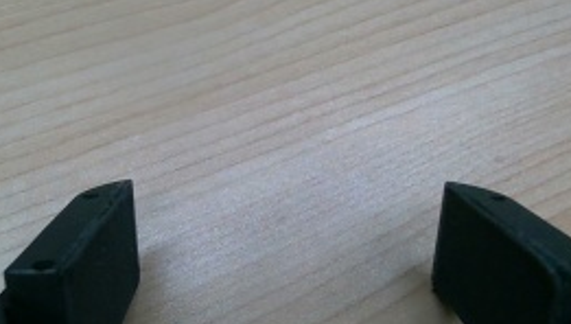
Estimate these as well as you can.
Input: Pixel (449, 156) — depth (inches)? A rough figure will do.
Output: 5
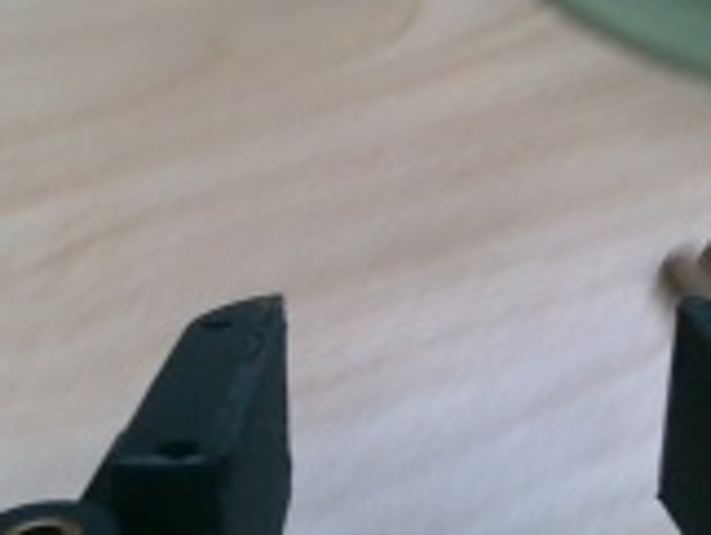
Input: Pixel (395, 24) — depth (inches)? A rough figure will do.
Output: 8
